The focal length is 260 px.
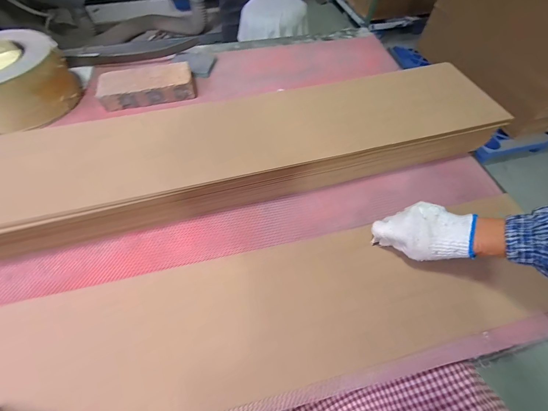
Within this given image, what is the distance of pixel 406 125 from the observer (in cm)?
52.0

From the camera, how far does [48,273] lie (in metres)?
0.422

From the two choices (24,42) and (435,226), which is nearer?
(435,226)

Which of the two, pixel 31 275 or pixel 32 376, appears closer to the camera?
pixel 32 376

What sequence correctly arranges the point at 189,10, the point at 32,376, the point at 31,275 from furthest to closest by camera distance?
the point at 189,10
the point at 31,275
the point at 32,376

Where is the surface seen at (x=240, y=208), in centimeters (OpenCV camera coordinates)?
(-6.4, 0.7, 49.2)

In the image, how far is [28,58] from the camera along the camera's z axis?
576mm

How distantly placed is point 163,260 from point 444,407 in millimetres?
506

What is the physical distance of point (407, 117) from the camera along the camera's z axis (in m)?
0.527

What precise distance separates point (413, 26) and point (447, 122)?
2243 millimetres

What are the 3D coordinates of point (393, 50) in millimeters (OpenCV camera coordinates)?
(873, -1134, 1861)

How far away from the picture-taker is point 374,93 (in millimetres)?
503

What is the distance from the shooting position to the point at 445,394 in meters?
0.406

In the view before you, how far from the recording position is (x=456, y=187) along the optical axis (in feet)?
1.789

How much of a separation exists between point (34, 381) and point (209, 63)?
765mm

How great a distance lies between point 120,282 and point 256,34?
1496 millimetres

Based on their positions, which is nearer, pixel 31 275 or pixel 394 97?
pixel 31 275

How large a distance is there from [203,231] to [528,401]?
1.524m

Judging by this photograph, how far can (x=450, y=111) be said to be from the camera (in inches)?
22.13

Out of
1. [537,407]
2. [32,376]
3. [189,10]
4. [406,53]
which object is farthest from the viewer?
[189,10]

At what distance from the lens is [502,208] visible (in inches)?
19.46

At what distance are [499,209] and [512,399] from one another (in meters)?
1.148

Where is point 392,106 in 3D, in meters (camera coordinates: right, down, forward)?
(0.235, -0.197, 0.506)
